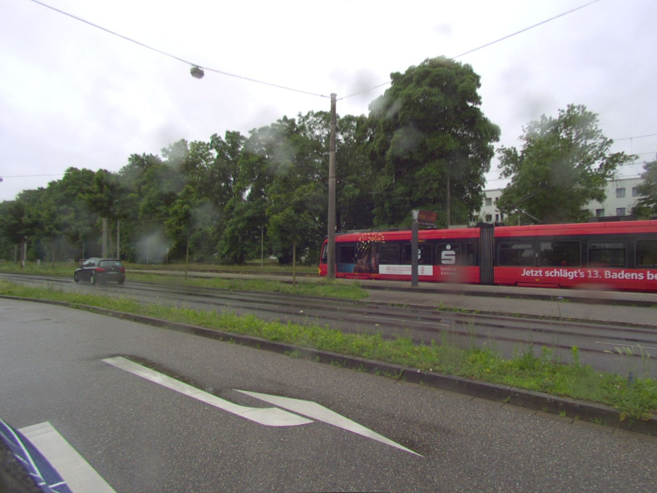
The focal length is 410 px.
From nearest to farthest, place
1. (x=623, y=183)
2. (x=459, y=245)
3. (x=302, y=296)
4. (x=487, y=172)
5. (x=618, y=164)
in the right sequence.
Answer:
(x=302, y=296)
(x=459, y=245)
(x=487, y=172)
(x=618, y=164)
(x=623, y=183)

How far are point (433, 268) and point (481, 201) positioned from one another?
53.0 ft

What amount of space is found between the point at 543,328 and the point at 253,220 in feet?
114

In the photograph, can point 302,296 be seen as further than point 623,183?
No

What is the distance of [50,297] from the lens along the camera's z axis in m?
14.1

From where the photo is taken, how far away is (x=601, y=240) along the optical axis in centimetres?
1814

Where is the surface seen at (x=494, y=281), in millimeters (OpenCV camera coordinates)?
(8838, 1790, 21415)

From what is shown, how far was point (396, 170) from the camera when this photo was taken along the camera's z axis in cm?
3484

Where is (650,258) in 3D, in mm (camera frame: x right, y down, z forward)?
(13756, 483, 16874)

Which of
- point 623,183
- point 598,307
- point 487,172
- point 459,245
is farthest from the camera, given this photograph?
point 623,183

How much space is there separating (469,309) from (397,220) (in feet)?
89.0

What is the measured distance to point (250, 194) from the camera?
60.3 metres

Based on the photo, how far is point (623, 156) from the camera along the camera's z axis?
176 feet

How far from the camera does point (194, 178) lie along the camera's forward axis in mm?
63385

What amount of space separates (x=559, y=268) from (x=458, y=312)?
9.45m

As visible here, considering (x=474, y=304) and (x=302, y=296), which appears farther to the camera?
(x=302, y=296)

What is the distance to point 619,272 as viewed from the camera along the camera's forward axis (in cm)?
1758

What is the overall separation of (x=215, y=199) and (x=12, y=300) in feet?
135

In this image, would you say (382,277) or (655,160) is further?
(655,160)

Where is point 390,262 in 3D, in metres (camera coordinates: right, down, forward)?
(4.36, 1.08, 28.30)

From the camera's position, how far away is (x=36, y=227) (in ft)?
129

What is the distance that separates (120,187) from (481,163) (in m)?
31.0

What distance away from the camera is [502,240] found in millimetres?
20874
